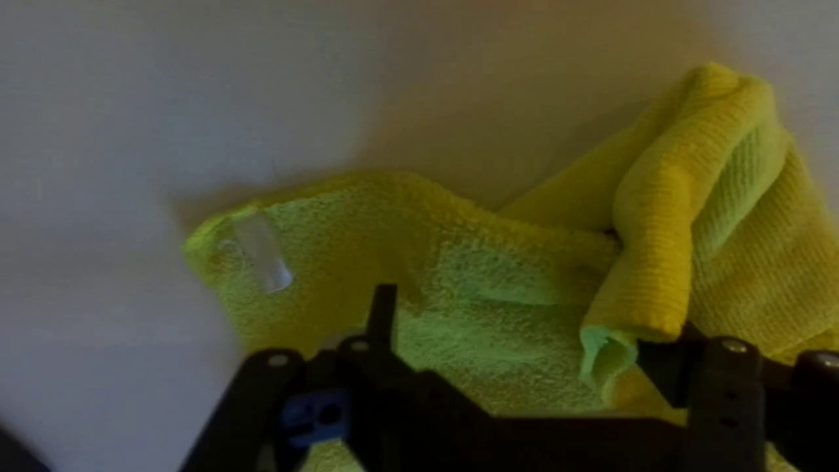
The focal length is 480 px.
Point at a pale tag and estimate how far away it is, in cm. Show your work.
Location: (265, 252)
Edge pixels: (247, 217), (278, 291)
Span in pixels = √((278 - 247)² + (291 - 217)²) = 80 px
Physical span ≈ 3.9 cm
Depth = focal length × physical span / span in pixels = 480 × 3.9 / 80 = 23.4 cm
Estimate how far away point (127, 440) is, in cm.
33.5
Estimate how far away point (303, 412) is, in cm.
11.1
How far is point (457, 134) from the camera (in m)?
0.185
